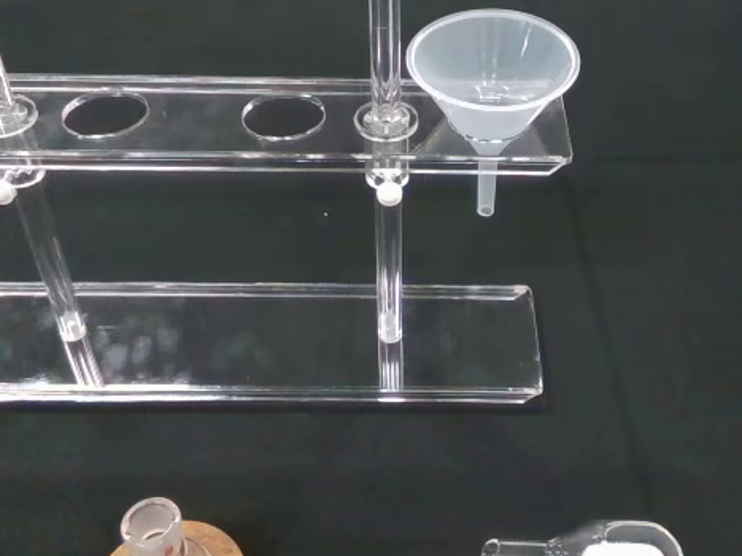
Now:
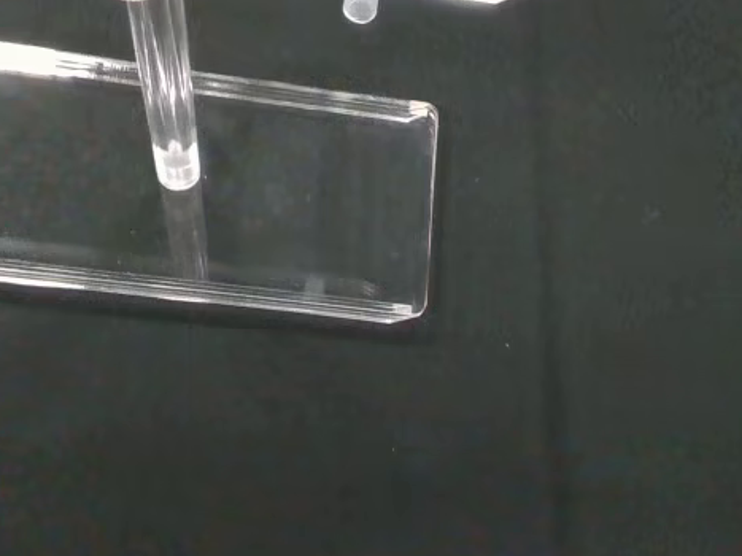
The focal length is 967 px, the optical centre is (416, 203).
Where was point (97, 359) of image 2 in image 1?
[361, 433]
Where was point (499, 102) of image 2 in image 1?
[567, 283]
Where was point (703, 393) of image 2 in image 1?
[721, 423]
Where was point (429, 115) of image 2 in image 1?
[527, 292]
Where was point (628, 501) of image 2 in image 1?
[684, 482]
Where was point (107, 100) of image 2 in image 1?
[348, 305]
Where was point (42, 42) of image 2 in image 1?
[303, 282]
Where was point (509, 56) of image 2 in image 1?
[569, 259]
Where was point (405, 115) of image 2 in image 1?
[513, 294]
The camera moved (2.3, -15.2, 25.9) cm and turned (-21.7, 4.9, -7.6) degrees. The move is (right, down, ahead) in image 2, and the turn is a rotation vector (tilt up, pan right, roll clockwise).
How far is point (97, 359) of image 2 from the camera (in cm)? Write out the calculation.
Match in image 1: (361, 433)
Lens distortion: small
Corrected for the turn = (361, 433) rotated by (21.7, -4.9, 7.6) degrees = (273, 48)
Shift in y = 48 - 359 = -311 px
Pixels from centre = 48 - 203 = -155 px
Depth = (focal length · move down - pixels from centre · move ahead) / shift = (967 · (-15.2) - (-155) · 25.9) / (-311) = (-14698.4 - (-4014.5)) / (-311) = -10683.9 / (-311) = 34.4 cm
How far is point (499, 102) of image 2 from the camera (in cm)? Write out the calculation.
Match in image 1: (567, 283)
Lens distortion: small
Corrected for the turn = (567, 283) rotated by (21.7, -4.9, 7.6) degrees = (499, -75)
Shift in y = -75 - 102 = -177 px
Pixels from centre = -75 - 203 = -278 px
Depth = (focal length · move down - pixels from centre · move ahead) / shift = (967 · (-15.2) - (-278) · 25.9) / (-177) = (-14698.4 - (-7200.2)) / (-177) = -7498.2 / (-177) = 42.4 cm
